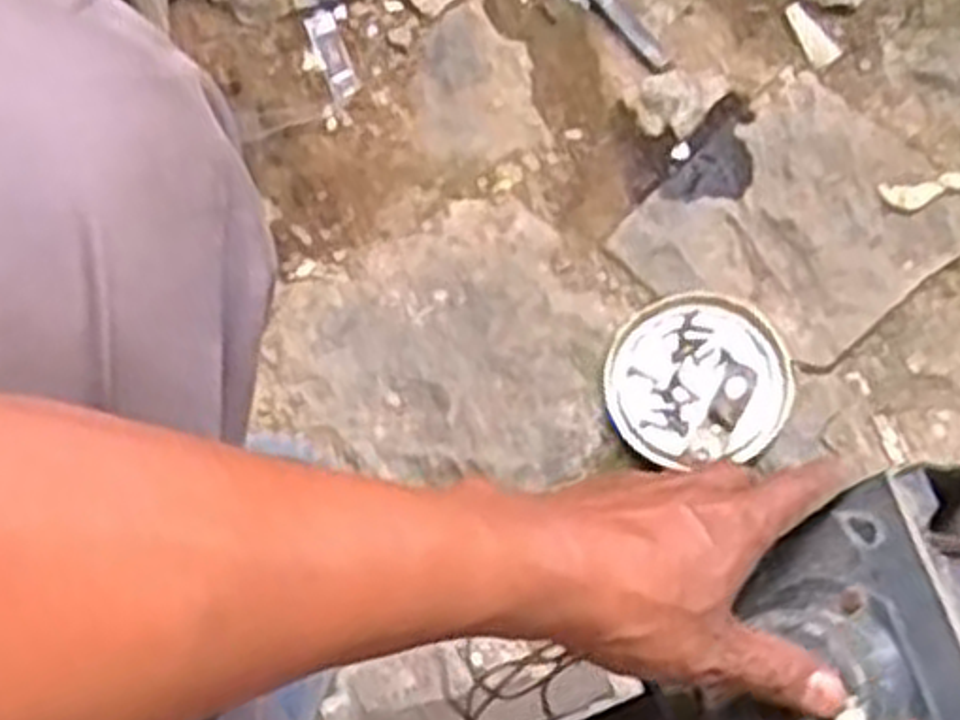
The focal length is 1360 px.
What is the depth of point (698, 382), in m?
0.78
